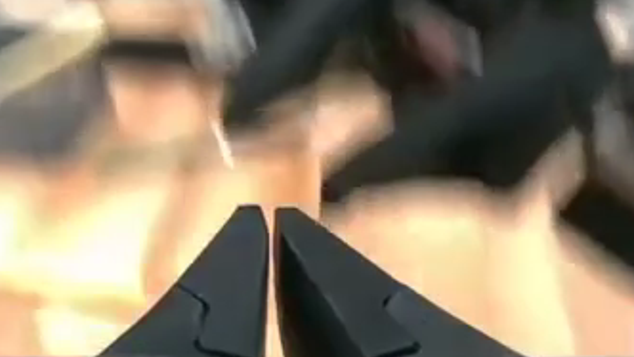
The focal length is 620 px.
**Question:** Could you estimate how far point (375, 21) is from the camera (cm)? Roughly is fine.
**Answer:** Somewhere near 19 centimeters.

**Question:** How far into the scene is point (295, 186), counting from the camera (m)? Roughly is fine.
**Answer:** Point (295, 186) sits about 0.48 meters away.

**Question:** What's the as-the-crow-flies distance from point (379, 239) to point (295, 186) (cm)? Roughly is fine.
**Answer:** That's roughly 8 centimeters.

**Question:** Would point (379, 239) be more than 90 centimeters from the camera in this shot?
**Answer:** no

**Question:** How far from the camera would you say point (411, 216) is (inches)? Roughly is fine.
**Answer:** It's about 18 inches away.

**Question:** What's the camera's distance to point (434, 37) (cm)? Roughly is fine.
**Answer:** I'd estimate 20 centimeters.

